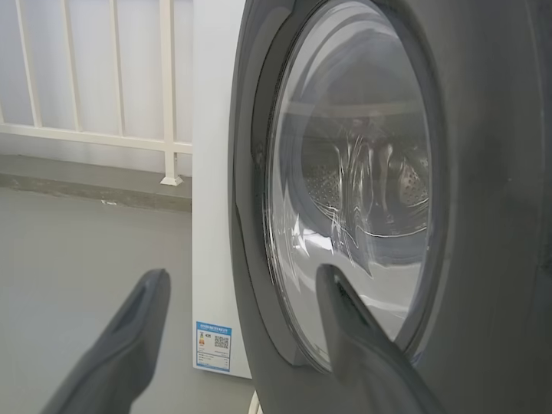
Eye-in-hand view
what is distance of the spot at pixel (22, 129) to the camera 138.0 cm.
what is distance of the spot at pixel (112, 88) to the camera 129.1 cm.
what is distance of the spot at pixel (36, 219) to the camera 120.9 cm.
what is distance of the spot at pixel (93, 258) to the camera 102.7 cm.
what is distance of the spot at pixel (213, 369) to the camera 67.2 cm.
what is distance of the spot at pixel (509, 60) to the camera 11.5 cm.
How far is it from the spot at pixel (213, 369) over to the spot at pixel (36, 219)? 89.6 cm.
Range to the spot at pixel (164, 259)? 104.5 cm.
